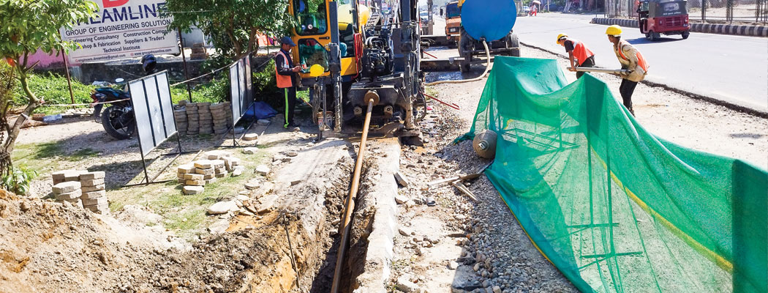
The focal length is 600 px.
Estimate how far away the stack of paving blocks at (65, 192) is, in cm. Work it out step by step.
Opposite edges: (52, 193), (82, 193)
True size ≈ 30.9 cm
Size in the image = 82 − 52 = 30 px
Distance from the camera = focal length × true size ÷ size in the image = 600 × 30.9 ÷ 30 = 618.0 cm
